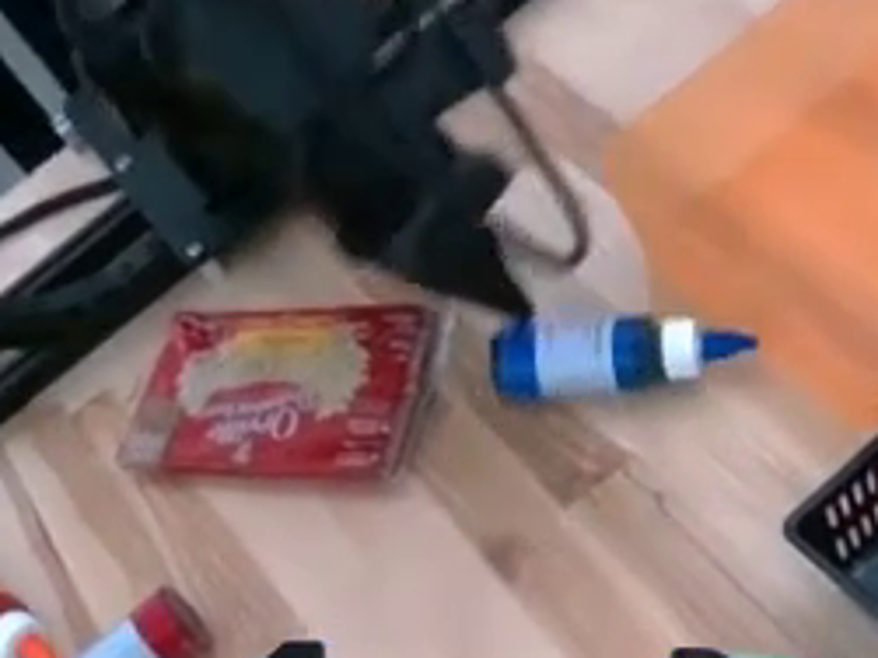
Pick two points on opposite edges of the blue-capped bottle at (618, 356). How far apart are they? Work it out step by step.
Real size ~ 11.6 cm
Edges: (490, 362), (746, 351)
Apparent size = sqrt((746 - 490)**2 + (362 - 351)**2) = 256 px
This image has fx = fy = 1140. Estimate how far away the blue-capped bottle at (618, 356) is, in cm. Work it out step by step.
Depth = focal length * real size / apparent size = 1140 * 11.6 / 256 = 51.7 cm
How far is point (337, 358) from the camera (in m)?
0.602
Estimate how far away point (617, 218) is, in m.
0.595
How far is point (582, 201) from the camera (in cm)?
60.9
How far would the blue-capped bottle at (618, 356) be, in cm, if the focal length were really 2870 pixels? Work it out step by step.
Depth = focal length * real size / apparent size = 2870 * 11.6 / 256 = 130.0 cm
